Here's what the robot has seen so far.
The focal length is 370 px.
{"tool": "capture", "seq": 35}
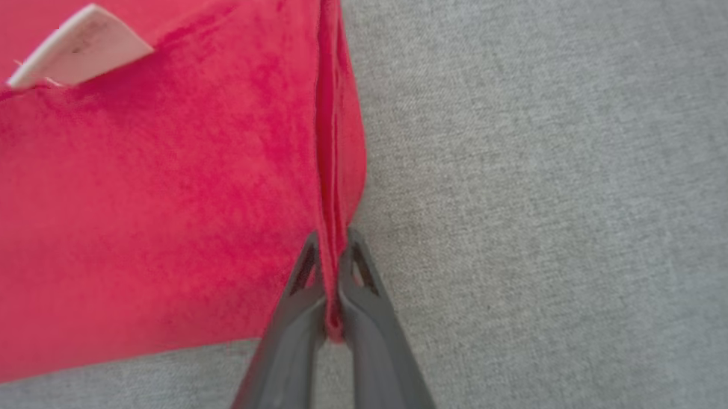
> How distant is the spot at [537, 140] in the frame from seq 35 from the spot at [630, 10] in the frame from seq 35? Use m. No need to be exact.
~0.06 m
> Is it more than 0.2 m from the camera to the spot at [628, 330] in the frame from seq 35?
No
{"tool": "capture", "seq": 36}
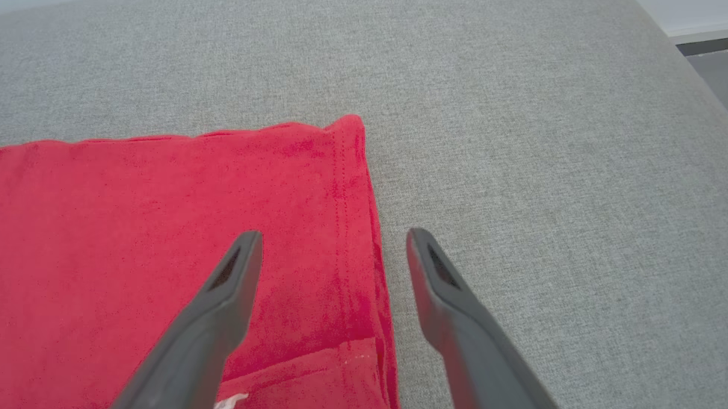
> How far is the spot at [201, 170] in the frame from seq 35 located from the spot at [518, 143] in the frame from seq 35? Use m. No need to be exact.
~0.10 m
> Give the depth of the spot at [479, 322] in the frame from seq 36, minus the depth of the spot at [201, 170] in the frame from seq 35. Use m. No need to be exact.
-0.04 m
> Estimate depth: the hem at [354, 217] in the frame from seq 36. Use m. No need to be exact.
~0.19 m
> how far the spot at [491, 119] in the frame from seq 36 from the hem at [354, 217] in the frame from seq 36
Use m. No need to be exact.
~0.11 m
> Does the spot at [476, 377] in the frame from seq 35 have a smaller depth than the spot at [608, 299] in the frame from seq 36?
Yes
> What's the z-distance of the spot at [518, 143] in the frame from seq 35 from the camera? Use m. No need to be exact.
~0.12 m
